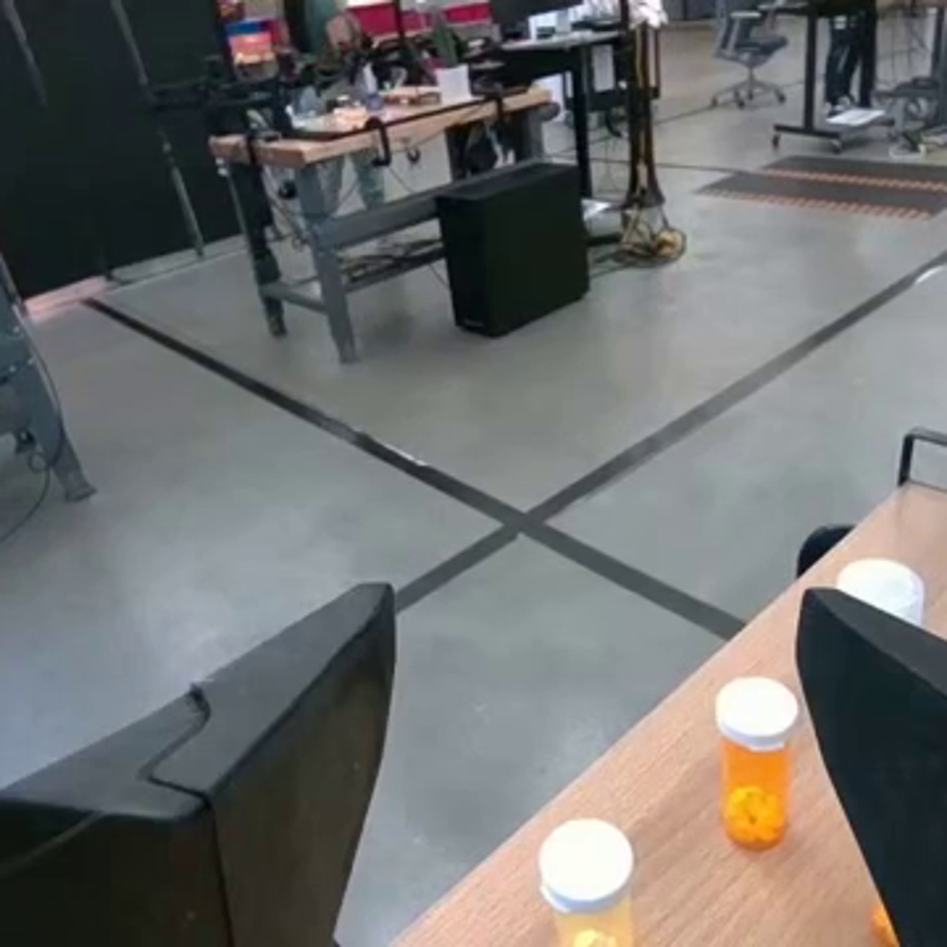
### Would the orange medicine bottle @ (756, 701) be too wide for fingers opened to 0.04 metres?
No.

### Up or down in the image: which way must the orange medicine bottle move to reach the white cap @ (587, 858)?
Down.

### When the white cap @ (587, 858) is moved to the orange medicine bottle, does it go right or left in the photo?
Right.

